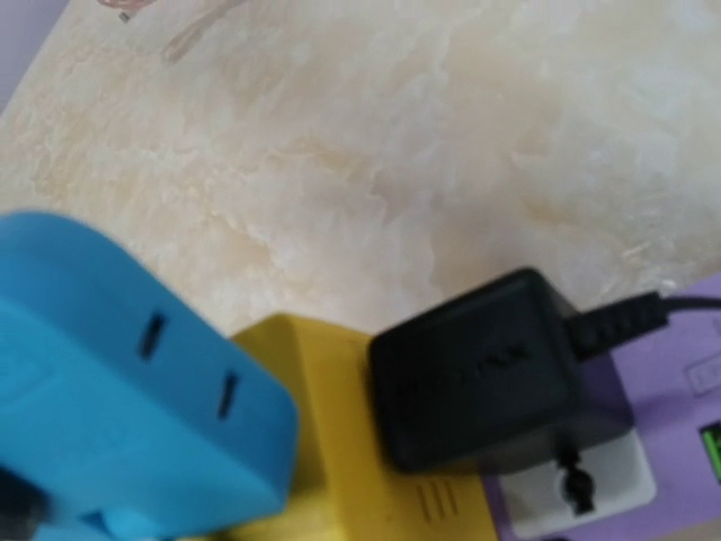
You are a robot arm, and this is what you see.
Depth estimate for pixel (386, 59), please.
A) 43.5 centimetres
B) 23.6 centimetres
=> B
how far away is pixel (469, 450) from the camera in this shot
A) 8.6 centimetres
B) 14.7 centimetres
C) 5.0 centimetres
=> A
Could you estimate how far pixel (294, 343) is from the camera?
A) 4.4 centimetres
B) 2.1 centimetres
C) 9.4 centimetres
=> C
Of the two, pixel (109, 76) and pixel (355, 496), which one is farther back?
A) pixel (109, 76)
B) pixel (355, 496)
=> A
